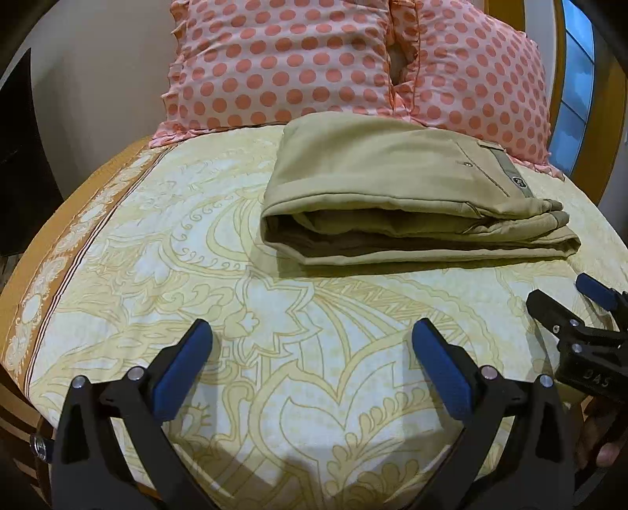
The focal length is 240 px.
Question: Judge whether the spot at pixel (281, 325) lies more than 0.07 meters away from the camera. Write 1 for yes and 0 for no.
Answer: 1

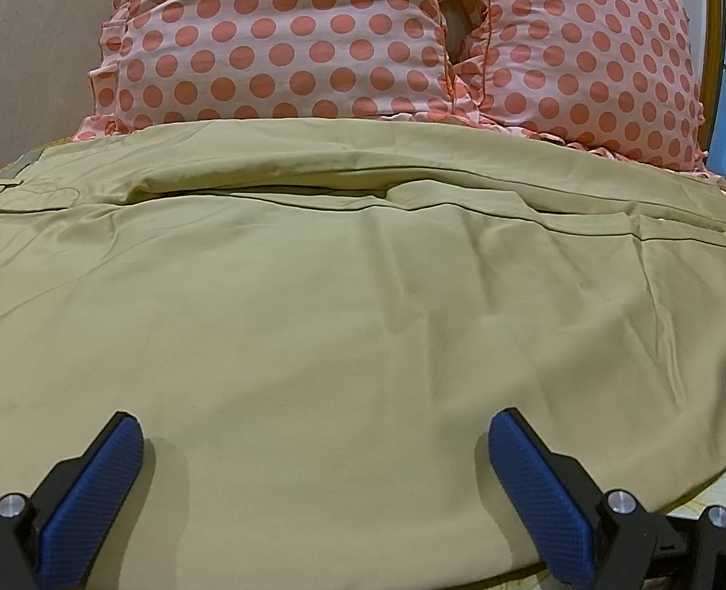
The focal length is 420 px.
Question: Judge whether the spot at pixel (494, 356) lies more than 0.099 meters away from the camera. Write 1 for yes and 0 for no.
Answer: 1

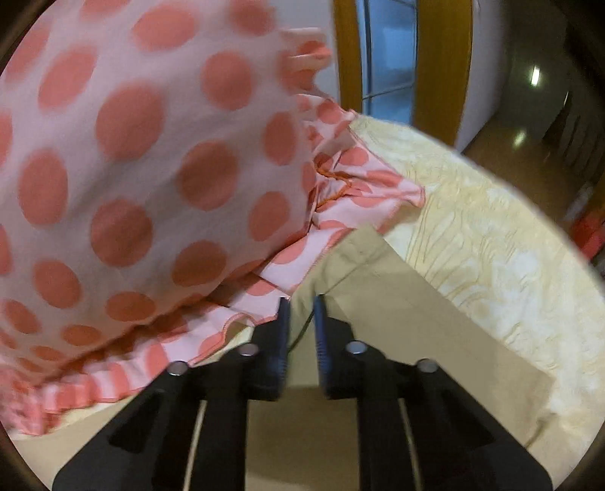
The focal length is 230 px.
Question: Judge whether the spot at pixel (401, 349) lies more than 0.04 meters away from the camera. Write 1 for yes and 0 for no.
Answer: 1

